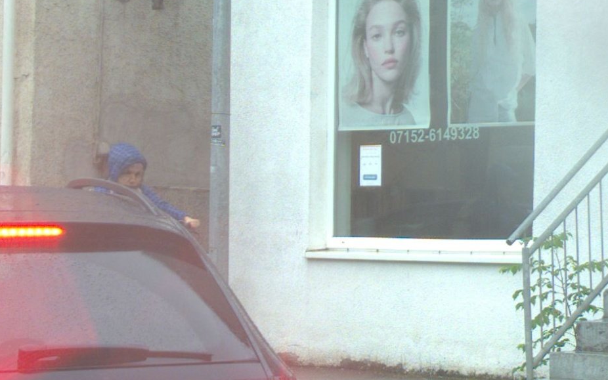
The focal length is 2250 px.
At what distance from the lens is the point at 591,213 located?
15083 mm

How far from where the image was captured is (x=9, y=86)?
1971 centimetres

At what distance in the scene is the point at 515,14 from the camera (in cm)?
1587

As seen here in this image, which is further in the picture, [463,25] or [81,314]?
[463,25]

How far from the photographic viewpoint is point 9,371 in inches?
214

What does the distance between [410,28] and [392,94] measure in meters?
0.51

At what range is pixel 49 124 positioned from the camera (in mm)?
19395

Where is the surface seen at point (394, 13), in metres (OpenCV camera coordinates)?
(0.67, -1.30, 16.69)

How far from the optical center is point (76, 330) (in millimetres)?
5463

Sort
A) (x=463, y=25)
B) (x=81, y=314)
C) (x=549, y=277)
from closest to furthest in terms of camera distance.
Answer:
(x=81, y=314), (x=549, y=277), (x=463, y=25)

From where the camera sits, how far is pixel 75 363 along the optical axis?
5448mm

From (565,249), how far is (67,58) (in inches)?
261

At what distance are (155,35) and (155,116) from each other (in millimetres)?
726

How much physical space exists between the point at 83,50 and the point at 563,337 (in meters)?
6.07

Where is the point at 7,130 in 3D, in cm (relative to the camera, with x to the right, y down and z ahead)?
(-257, -51, 1971)

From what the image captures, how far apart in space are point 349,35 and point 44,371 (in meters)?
11.7

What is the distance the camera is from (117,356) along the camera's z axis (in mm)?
5552

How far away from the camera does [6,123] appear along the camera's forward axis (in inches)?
779

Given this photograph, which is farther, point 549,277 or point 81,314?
point 549,277

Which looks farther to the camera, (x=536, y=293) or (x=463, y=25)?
(x=463, y=25)

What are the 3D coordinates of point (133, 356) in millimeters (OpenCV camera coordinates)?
(-418, 408, 5551)

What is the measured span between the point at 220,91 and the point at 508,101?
5.60 m

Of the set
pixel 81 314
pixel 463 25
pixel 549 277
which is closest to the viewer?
pixel 81 314
